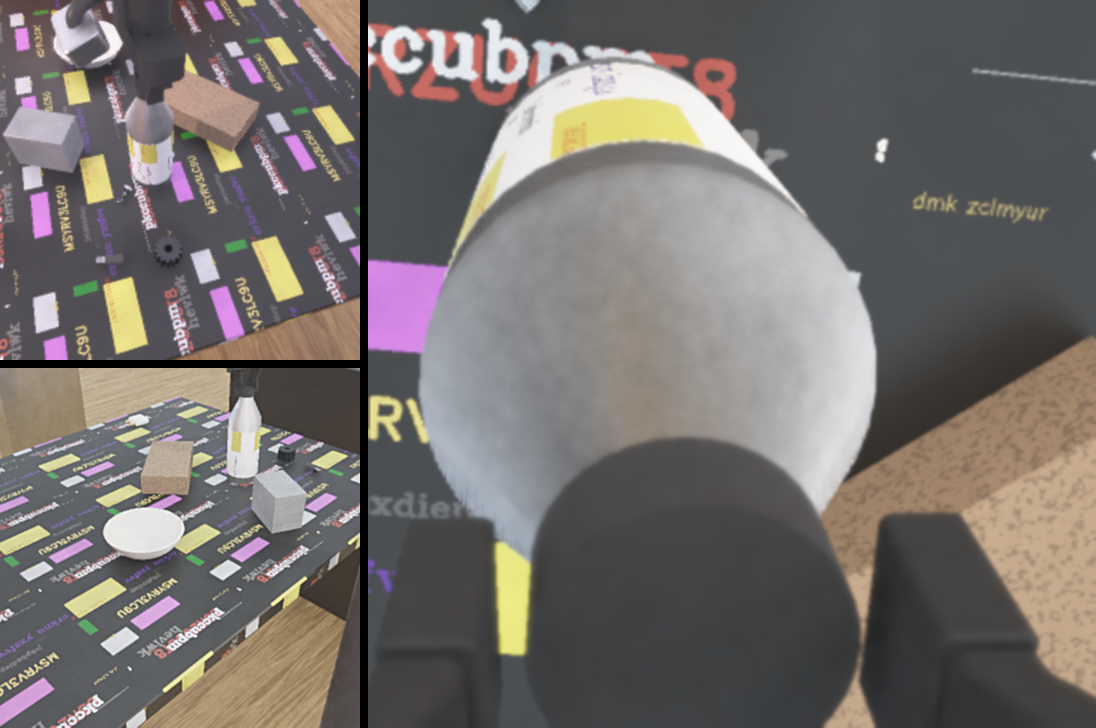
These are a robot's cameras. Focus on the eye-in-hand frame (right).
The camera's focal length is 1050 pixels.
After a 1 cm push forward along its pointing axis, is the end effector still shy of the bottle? yes
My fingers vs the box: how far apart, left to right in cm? right: 11.4 cm
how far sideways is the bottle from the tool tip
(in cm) left: 0.4 cm
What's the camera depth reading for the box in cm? 26.3 cm
